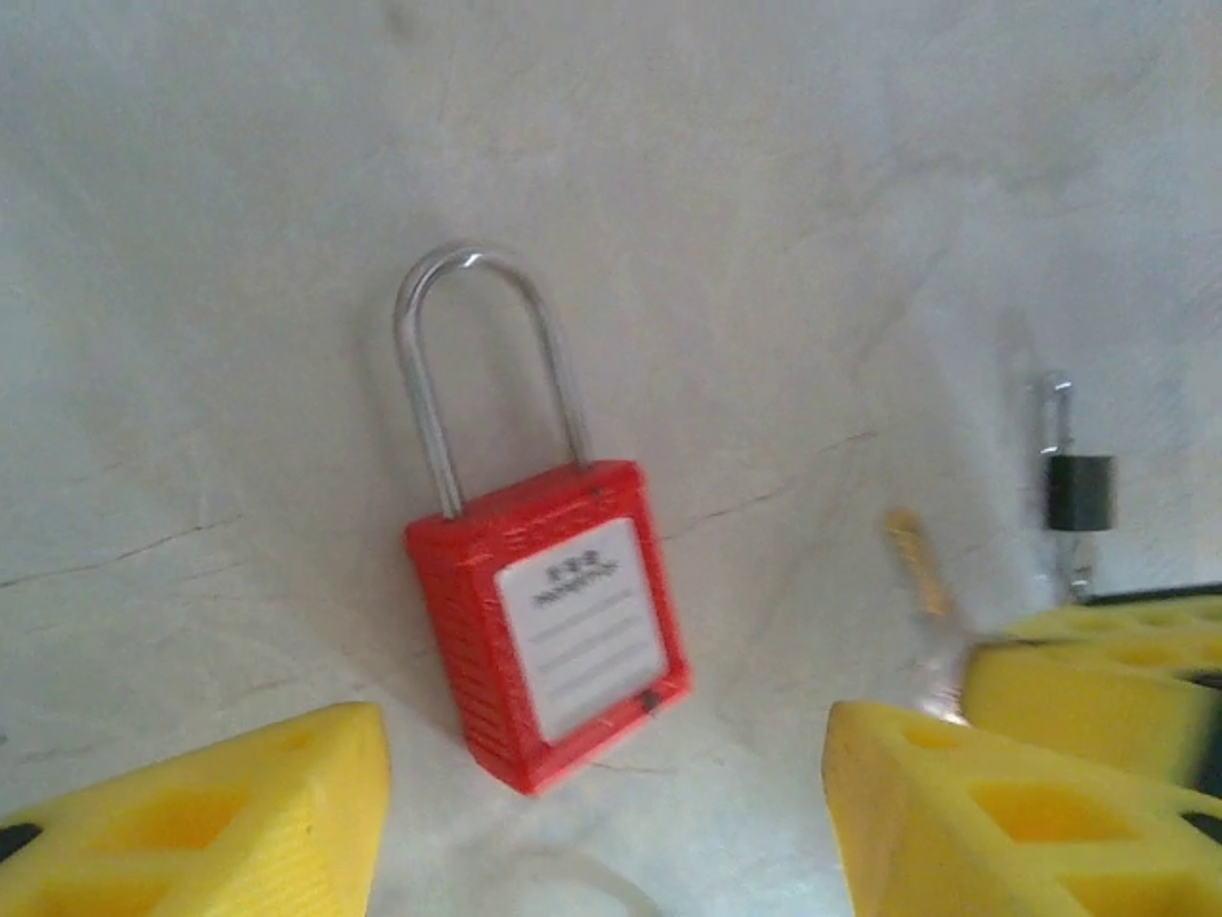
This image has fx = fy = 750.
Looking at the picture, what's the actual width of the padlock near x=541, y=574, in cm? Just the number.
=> 4.2
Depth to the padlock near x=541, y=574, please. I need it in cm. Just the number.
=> 11.9
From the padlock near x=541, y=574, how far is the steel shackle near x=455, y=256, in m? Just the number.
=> 0.057
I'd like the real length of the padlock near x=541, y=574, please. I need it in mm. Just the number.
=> 90
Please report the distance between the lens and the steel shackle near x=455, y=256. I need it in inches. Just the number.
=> 5.1
